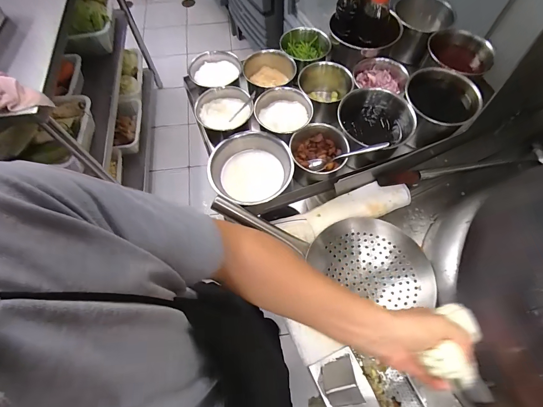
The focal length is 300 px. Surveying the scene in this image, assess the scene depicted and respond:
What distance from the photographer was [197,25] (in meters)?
2.00

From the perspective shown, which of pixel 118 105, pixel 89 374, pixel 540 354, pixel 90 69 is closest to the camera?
pixel 89 374

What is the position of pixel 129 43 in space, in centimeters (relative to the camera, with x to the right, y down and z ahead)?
(-75.1, -84.7, 156.0)

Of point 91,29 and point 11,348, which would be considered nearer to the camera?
point 11,348

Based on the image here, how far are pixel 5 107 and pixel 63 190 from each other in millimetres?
705

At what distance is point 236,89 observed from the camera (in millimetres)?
667

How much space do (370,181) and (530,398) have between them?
0.42 metres

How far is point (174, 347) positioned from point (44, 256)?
0.11m

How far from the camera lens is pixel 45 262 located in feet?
0.60

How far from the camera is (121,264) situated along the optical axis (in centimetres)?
21.7

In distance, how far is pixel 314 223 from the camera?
0.60 meters

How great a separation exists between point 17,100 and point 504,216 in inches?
39.45

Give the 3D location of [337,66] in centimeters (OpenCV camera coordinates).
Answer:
(15.0, -31.2, 67.1)

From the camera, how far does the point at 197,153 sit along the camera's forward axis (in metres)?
1.59

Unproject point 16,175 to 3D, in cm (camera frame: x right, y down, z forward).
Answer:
(-16.7, -1.8, 19.4)

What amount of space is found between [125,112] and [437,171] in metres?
1.38

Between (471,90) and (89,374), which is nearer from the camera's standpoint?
(89,374)

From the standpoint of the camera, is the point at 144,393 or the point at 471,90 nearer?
the point at 144,393

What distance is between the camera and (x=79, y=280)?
19.1 centimetres

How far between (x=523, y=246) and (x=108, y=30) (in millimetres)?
1428

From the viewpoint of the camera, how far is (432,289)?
1.791 ft

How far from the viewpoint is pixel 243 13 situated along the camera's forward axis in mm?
1661

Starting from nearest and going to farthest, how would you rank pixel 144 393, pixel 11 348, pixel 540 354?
pixel 11 348
pixel 144 393
pixel 540 354
